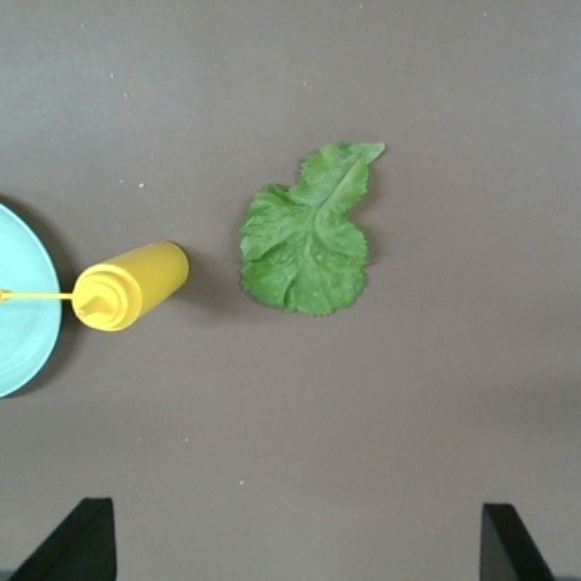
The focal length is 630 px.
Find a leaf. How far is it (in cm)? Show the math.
Pixel: (305, 254)
Edges: (295, 310), (318, 151)
Apparent size = √((318 - 295)² + (310 - 151)²) = 161 px
Real size ≈ 14.2 cm
Distance = focal length · real size / apparent size = 630 · 14.2 / 161 = 55.6 cm
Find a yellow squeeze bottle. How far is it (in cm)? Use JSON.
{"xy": [117, 291], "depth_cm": 41.8}
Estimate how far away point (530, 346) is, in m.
0.571
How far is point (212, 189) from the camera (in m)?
0.552
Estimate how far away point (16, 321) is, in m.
0.570
